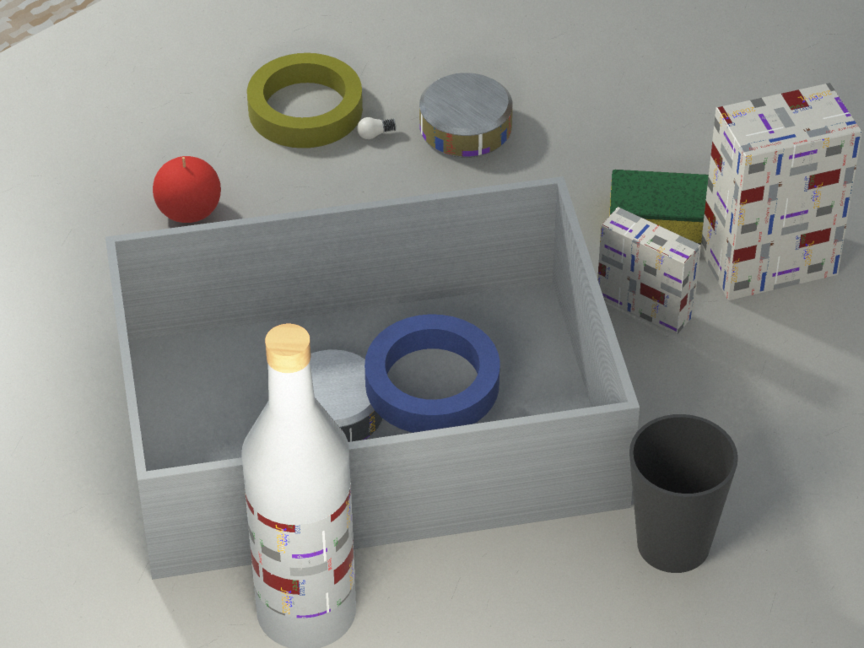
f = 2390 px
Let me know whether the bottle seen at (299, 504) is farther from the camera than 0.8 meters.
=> Yes.
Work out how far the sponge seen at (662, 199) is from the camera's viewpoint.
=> 2.09 meters.
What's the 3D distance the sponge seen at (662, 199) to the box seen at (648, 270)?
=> 0.12 meters.
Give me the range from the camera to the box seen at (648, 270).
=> 1.99 meters.
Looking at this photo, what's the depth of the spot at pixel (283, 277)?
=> 2.00 meters.
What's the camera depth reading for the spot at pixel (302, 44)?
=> 2.29 meters.
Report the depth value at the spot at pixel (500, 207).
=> 1.99 meters.
